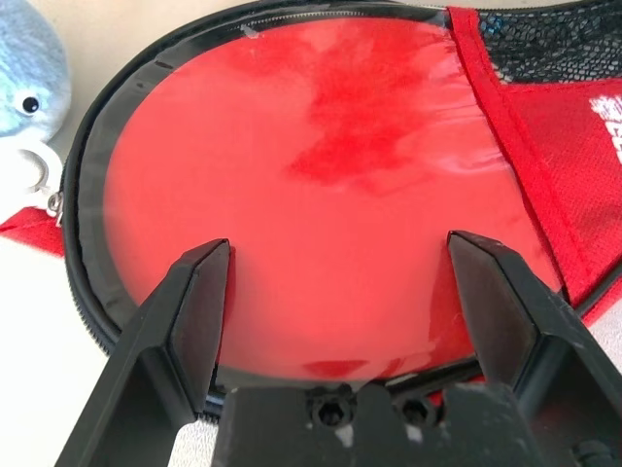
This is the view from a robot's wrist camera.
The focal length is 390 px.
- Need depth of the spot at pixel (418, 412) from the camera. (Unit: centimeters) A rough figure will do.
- 6 centimeters
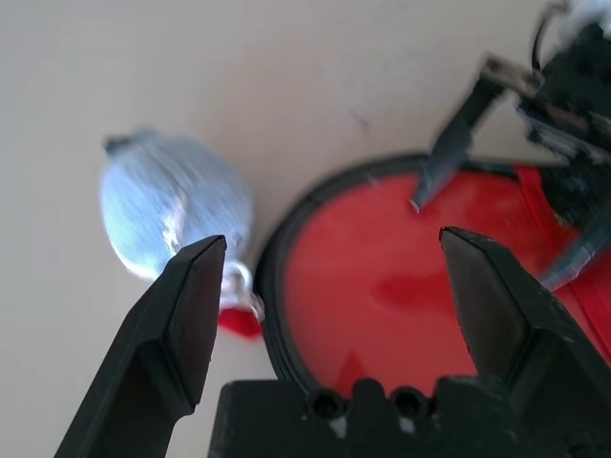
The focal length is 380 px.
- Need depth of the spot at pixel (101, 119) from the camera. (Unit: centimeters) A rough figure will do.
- 30 centimeters
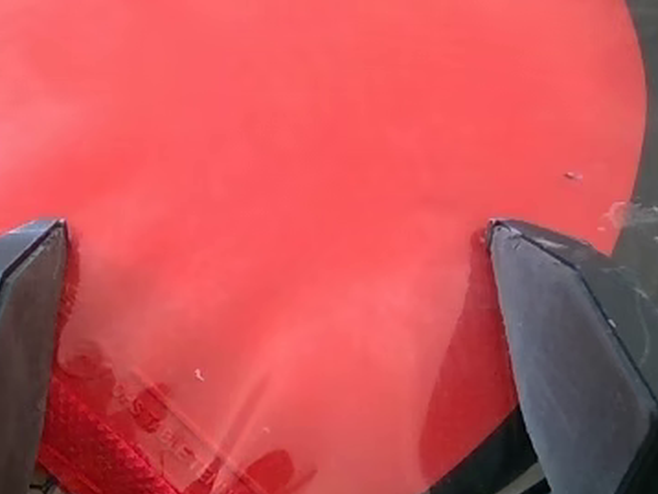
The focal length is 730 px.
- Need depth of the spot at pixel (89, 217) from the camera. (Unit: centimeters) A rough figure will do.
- 13 centimeters
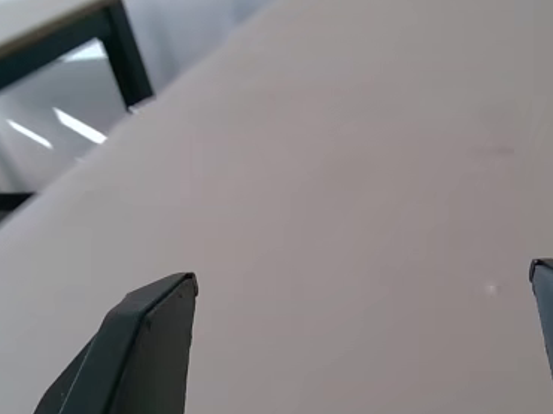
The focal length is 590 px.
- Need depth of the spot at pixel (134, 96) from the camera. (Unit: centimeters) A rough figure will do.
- 128 centimeters
